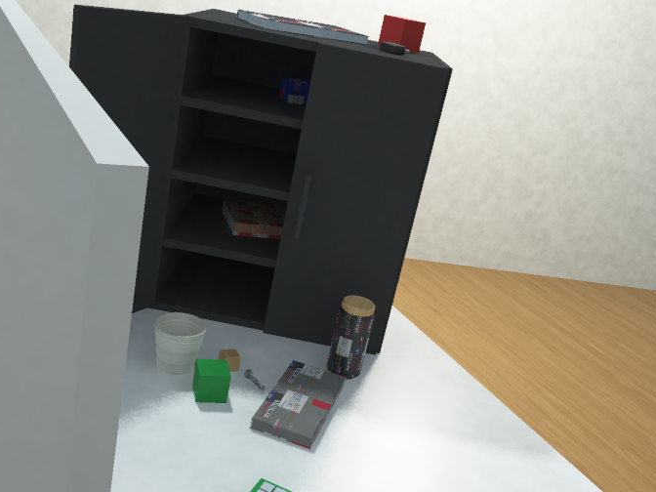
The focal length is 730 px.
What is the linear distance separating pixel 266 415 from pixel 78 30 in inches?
25.99

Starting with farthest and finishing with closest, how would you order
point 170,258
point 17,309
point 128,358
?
point 170,258
point 128,358
point 17,309

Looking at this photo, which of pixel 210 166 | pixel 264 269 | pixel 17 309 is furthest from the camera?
pixel 264 269

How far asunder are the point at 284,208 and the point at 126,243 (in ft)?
4.434

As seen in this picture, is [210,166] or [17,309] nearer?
[17,309]

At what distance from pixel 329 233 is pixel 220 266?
1.328 feet

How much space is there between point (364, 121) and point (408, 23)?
268 mm

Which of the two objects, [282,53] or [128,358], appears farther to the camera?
[282,53]

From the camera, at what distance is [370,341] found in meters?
1.451

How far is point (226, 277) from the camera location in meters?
1.631

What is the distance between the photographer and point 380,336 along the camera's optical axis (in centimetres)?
144.7

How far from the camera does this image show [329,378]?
130.5cm

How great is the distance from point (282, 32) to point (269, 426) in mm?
693

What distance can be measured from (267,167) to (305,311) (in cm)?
31.2

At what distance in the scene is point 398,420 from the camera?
1.261 m

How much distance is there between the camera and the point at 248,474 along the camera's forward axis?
1.044 meters

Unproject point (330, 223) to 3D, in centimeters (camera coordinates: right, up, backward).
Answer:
(0.4, 4.3, -136.9)

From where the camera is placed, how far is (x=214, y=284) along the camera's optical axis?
5.194ft

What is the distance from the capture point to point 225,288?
5.169ft

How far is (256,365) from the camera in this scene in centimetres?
133.3

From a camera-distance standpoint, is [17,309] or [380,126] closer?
[17,309]

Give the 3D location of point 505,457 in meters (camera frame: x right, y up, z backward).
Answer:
(0.294, -0.352, -1.224)

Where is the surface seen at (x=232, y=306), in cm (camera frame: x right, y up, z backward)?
(-19.7, -12.5, -150.4)
